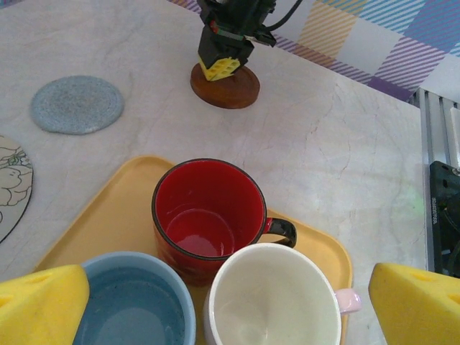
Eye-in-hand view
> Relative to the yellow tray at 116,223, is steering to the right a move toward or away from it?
Away from
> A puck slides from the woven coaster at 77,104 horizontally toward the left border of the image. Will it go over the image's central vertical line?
No
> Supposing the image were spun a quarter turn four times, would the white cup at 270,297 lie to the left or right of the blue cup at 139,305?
Right
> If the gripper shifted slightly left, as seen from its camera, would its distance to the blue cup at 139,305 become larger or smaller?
Smaller
